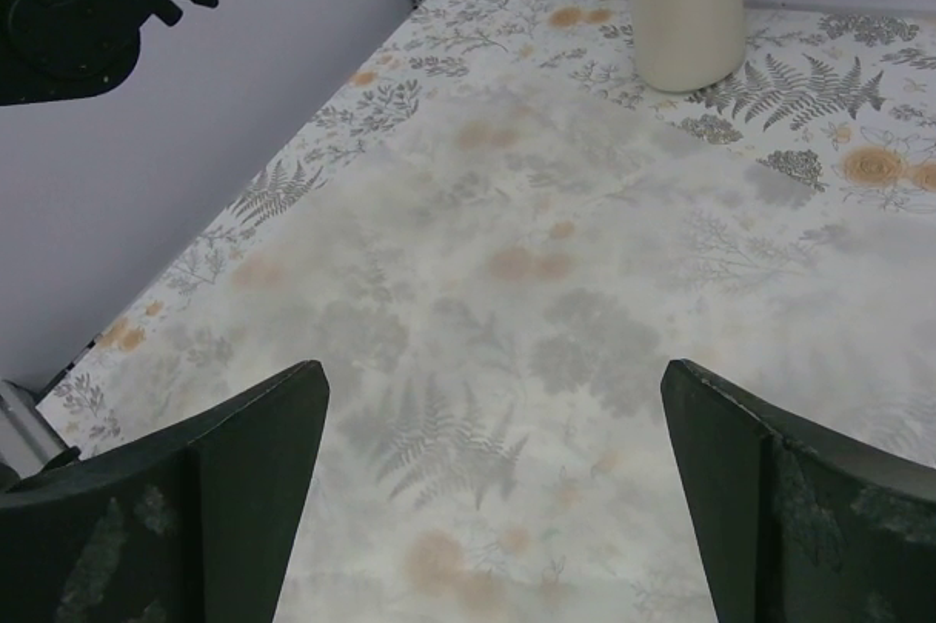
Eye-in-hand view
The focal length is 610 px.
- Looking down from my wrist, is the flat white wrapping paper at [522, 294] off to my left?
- no
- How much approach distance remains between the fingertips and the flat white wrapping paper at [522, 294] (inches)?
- 9.2 inches
